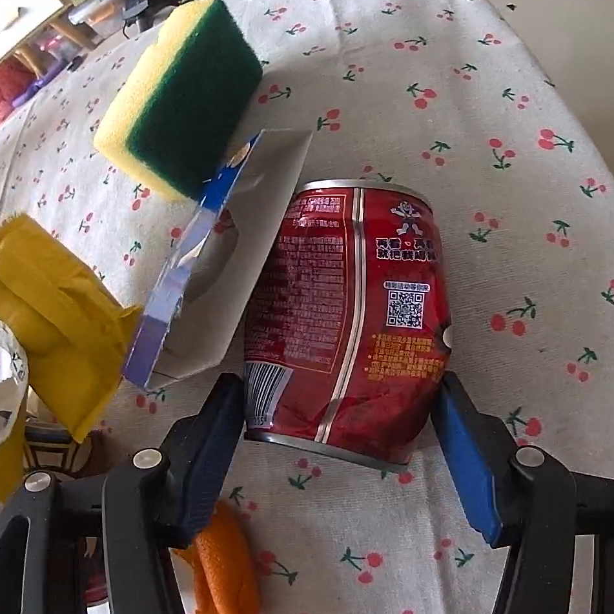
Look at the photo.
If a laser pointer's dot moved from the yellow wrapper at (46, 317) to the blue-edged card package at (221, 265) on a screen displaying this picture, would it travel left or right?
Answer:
right
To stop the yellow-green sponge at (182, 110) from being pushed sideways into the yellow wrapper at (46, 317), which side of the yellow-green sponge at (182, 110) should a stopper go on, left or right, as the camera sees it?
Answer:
left
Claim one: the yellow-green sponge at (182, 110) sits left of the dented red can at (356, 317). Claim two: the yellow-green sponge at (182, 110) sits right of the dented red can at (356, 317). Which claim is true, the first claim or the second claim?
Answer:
the first claim
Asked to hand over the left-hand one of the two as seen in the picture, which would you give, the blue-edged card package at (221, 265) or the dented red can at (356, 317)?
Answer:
the blue-edged card package
